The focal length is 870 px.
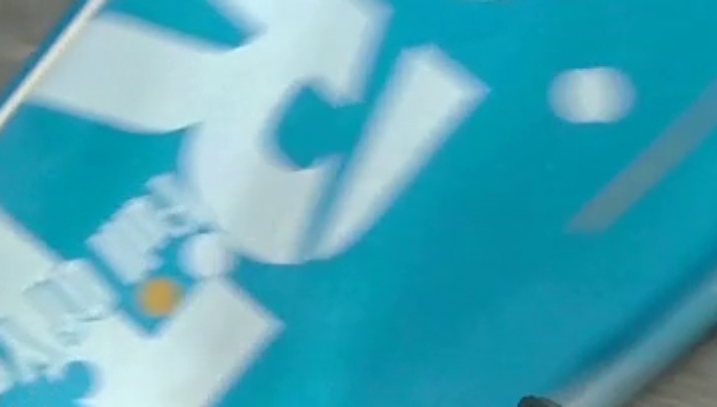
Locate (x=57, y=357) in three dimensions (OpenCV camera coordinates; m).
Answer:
(-0.088, 0.045, 0.244)

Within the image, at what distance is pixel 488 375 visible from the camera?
25.2cm

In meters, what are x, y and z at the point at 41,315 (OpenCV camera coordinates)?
(-0.093, 0.032, 0.245)

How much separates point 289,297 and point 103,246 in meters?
0.056

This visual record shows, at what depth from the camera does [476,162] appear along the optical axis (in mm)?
261

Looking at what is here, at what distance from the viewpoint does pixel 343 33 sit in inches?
10.36

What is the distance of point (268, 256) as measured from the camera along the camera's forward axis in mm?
254

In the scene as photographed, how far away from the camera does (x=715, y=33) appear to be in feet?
0.883

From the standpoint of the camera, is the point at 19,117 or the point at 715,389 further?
the point at 715,389

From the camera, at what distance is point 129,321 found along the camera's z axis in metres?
0.248

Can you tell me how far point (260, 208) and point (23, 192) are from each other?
7.0cm

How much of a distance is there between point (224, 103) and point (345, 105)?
35 millimetres

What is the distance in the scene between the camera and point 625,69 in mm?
267

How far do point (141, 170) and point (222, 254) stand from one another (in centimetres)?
3.4

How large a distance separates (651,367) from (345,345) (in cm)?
9.5

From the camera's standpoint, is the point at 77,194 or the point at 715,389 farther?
the point at 715,389

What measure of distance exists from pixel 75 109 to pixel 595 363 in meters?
0.167

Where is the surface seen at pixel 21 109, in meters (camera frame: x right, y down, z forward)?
(-0.099, -0.027, 0.250)

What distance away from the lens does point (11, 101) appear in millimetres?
252

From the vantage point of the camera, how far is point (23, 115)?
0.250 meters
